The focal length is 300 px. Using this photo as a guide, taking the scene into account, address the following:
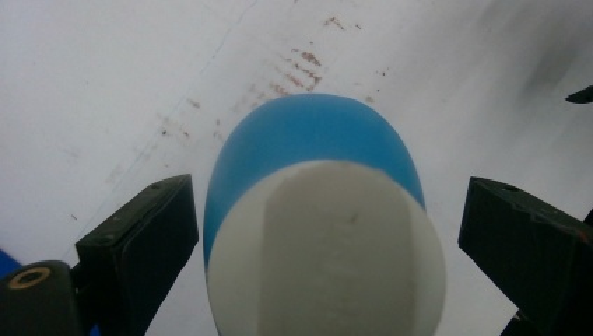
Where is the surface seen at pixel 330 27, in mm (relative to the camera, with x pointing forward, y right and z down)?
(227, 27, -105)

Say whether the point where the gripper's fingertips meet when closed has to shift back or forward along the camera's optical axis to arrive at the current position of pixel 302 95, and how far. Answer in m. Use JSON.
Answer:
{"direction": "forward", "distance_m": 0.112}

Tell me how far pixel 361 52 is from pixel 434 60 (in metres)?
0.055

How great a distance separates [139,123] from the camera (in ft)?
0.743

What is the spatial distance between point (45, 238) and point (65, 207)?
2.7 cm

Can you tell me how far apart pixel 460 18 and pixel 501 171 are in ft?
0.390

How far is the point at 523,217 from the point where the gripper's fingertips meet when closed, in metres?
0.060

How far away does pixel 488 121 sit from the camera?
0.225 m

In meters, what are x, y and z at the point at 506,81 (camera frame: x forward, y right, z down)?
(0.226, 0.159, -0.065)

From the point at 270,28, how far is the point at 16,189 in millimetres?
227

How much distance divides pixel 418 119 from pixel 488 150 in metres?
0.057

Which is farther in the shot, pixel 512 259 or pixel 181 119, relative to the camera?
pixel 181 119

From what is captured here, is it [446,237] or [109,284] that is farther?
[446,237]

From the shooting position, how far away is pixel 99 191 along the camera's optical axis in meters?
0.226

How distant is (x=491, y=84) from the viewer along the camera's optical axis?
0.740 ft

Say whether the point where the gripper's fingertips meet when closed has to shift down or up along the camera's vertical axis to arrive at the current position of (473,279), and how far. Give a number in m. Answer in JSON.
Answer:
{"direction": "down", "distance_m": 0.076}

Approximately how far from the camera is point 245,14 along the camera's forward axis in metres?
0.228

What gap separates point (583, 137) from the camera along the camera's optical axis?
0.737 ft

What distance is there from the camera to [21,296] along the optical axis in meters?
0.053

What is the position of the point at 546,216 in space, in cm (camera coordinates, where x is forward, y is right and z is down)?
(6.8, 5.7, 1.1)

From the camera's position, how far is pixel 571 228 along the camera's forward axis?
62 mm

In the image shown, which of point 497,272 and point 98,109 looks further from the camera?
point 98,109

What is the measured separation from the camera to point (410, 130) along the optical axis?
0.225 m

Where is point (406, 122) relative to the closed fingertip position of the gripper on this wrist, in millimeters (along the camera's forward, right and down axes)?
(112, 72, -40)

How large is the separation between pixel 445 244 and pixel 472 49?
0.147 meters
